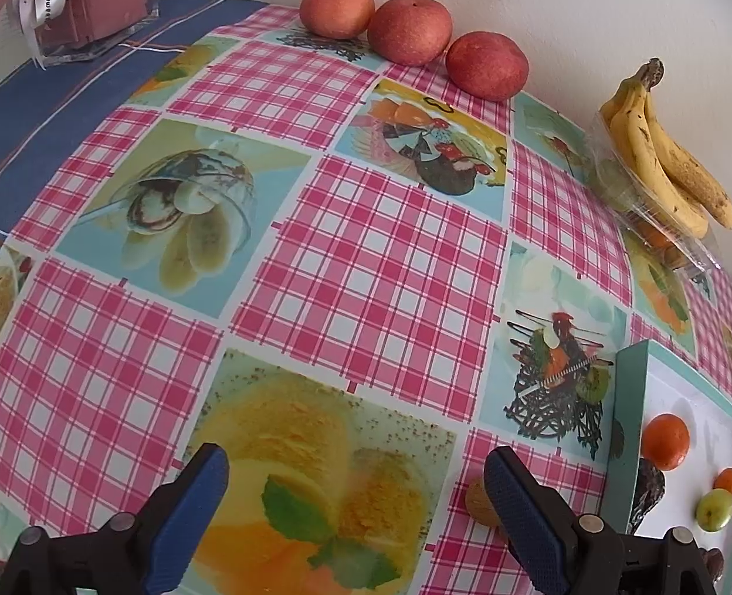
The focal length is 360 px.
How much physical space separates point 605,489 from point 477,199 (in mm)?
200

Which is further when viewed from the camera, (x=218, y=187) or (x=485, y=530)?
(x=218, y=187)

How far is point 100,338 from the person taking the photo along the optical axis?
13.4 centimetres

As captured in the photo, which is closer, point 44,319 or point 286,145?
point 44,319

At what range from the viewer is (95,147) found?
17.7cm

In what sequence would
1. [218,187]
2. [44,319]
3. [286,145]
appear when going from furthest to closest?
1. [286,145]
2. [218,187]
3. [44,319]

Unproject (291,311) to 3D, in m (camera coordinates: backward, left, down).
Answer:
(-0.163, 0.034, 0.006)

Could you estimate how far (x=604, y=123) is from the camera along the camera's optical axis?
25.1cm

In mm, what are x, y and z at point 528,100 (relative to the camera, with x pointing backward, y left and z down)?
(-330, -180, -226)

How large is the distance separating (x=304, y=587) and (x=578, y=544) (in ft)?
0.372

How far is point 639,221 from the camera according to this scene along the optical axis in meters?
0.265

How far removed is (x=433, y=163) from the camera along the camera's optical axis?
22.4 centimetres

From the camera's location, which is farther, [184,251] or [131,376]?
[184,251]

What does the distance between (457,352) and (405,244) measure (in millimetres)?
64

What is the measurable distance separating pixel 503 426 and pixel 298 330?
0.369 ft

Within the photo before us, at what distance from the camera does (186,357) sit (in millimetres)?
142

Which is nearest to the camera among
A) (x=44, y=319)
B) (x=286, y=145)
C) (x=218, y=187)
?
(x=44, y=319)

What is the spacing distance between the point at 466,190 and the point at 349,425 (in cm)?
16.1

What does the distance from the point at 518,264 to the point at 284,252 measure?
5.41 inches

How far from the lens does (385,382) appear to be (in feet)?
0.522

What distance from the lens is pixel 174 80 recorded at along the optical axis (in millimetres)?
215

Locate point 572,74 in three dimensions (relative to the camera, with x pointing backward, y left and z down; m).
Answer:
(-0.300, -0.230, -0.261)

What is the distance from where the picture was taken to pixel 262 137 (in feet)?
0.665
